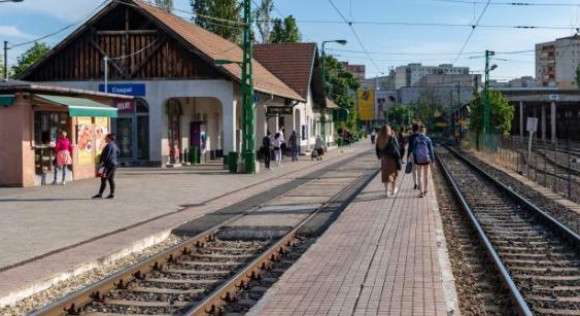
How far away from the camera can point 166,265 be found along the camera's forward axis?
32.4 ft

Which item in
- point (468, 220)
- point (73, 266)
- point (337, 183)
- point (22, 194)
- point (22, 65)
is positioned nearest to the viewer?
point (73, 266)

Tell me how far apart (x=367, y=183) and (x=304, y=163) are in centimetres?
1423

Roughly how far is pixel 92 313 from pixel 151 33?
87.9 feet

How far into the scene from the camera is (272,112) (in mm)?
39758

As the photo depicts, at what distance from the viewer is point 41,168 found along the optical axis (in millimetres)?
22122

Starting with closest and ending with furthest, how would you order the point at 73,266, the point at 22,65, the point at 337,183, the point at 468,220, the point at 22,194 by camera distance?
the point at 73,266
the point at 468,220
the point at 22,194
the point at 337,183
the point at 22,65

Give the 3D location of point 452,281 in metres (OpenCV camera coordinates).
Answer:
(1.76, 1.34, 7.73)

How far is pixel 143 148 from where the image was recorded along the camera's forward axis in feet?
111

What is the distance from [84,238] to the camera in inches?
454

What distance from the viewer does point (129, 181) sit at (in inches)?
931

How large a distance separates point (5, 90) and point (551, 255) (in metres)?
15.9

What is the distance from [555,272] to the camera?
30.4 feet

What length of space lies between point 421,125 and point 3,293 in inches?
464

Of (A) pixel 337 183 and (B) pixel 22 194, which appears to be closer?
(B) pixel 22 194

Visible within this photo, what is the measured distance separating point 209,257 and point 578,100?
7287 centimetres

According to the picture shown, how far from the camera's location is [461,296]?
306 inches

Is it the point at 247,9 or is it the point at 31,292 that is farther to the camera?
the point at 247,9

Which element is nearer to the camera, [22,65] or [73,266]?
[73,266]

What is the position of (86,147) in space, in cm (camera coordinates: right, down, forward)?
(-680, -35, 2473)

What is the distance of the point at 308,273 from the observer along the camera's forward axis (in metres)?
8.46

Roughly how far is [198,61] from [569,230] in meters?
22.6

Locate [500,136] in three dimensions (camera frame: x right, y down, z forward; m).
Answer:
(12.36, -1.27, 41.71)
